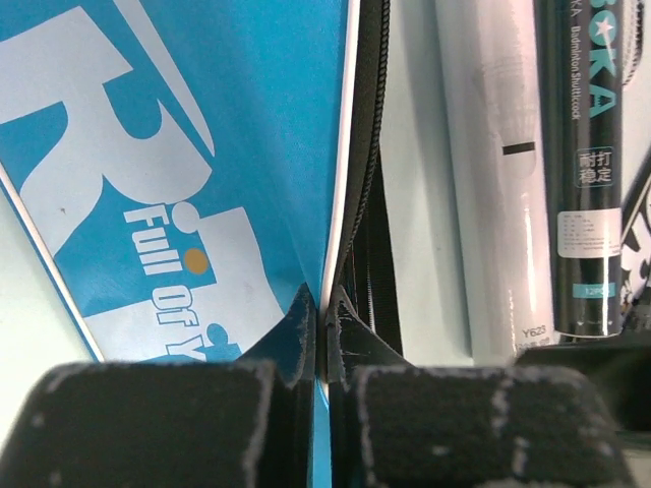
| the surface at (74, 226) or the surface at (598, 327) farther away | The surface at (598, 327). |
| range to the surface at (53, 153) | 161 millimeters. |
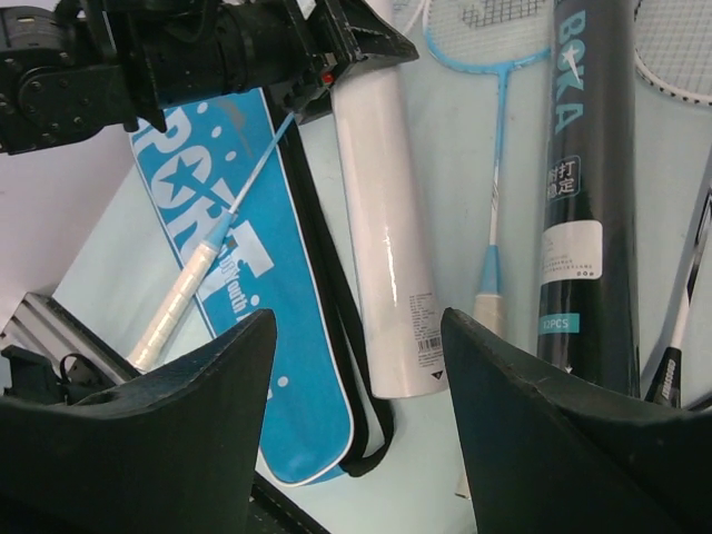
| the surface at (283, 340) or the surface at (423, 248) farther away | The surface at (283, 340). |
| range to the surface at (120, 205) | 666 millimeters. |
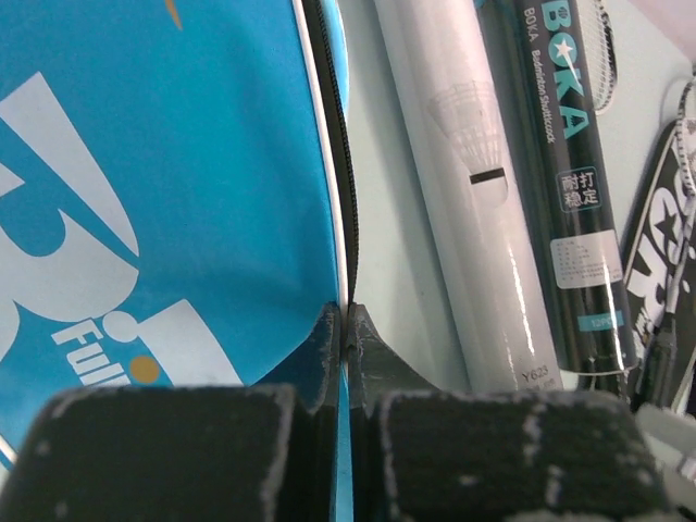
| the surface at (372, 287) or the surface at (149, 191) farther away | The surface at (372, 287). |
| range to the surface at (409, 134) | 307 millimeters. |
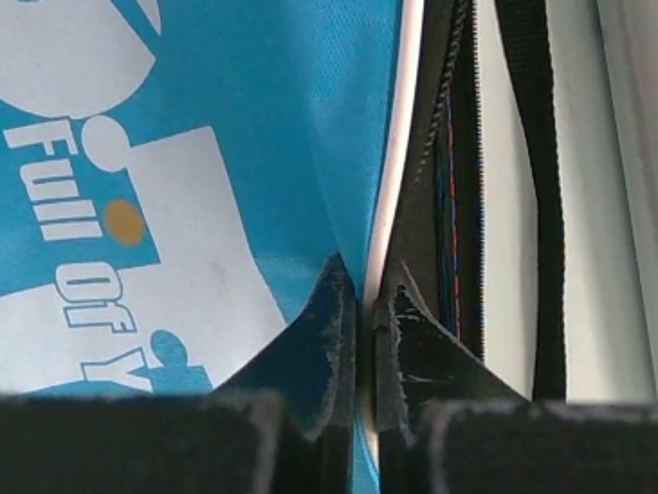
| the surface at (89, 78) or the surface at (116, 484) farther away | The surface at (89, 78). |
| range to the surface at (603, 163) | 260 millimeters. |
